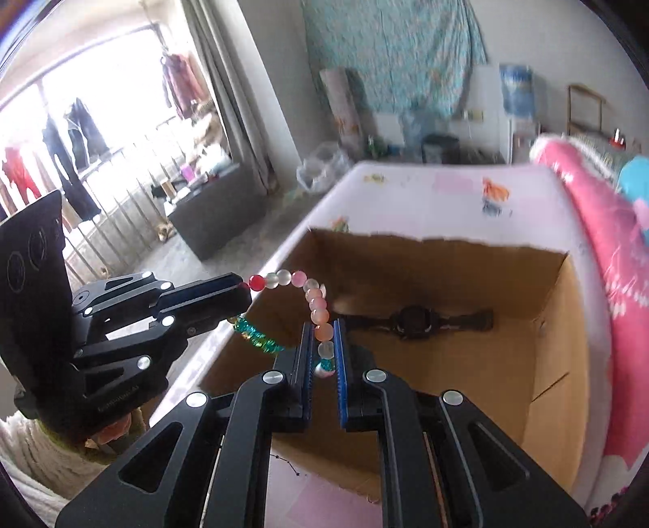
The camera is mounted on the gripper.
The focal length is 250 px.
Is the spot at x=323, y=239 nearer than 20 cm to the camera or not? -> No
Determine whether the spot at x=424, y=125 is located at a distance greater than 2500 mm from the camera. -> No
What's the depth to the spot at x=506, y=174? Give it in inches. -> 16.9 in
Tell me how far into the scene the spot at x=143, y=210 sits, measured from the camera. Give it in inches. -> 72.3 in
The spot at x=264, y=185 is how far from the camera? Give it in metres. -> 1.765 m
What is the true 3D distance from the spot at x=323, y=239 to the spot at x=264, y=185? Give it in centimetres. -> 163.0 cm
